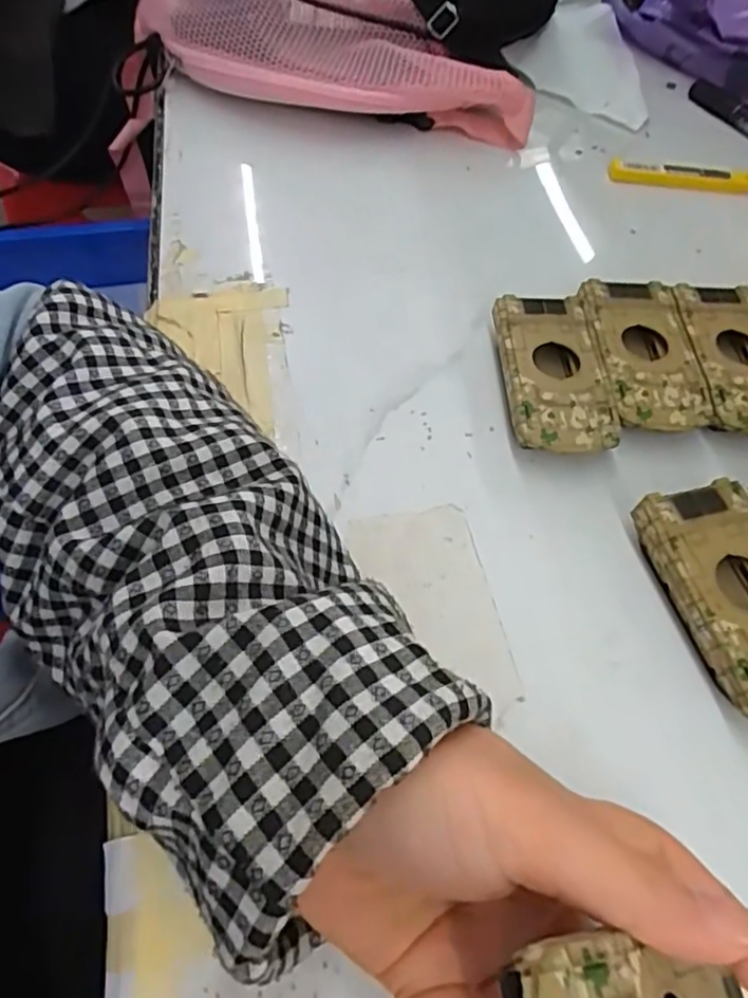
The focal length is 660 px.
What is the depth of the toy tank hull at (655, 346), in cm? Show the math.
Opposite edges: (624, 283), (670, 432)
True span ≈ 8.4 cm
Apparent span = √((670 - 624)² + (432 - 283)²) = 156 px
Depth = focal length × true span / apparent span = 660 × 8.4 / 156 = 35.5 cm
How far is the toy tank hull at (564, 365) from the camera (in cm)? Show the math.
Opposite edges: (542, 299), (570, 454)
True span ≈ 8.2 cm
Apparent span = √((570 - 542)² + (454 - 299)²) = 158 px
Depth = focal length × true span / apparent span = 660 × 8.2 / 158 = 34.3 cm
